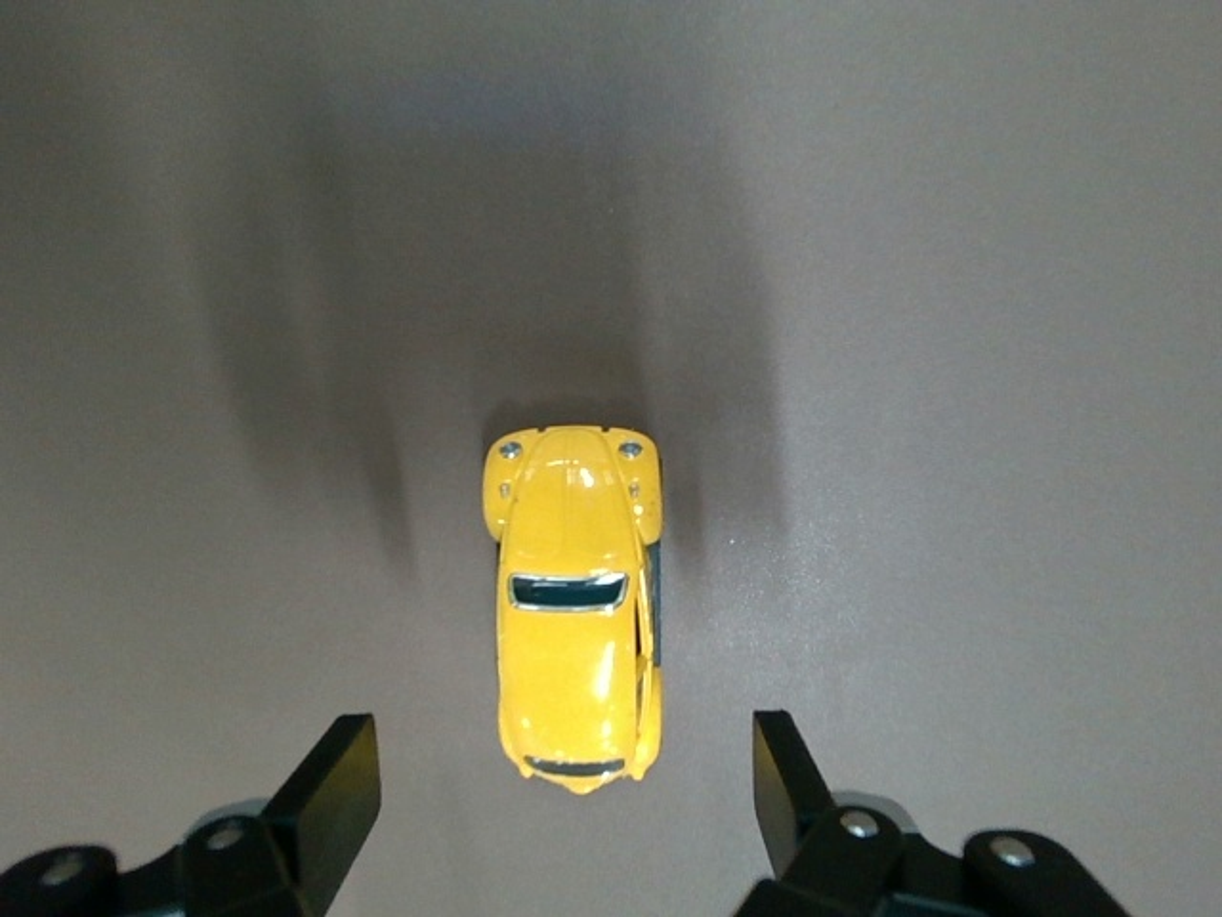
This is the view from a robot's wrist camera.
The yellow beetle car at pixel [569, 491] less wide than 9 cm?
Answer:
yes
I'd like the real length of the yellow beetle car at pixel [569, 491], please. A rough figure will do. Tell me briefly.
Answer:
Around 9 cm, longest side.
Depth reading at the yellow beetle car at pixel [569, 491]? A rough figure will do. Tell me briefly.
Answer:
Depth: 17 cm.
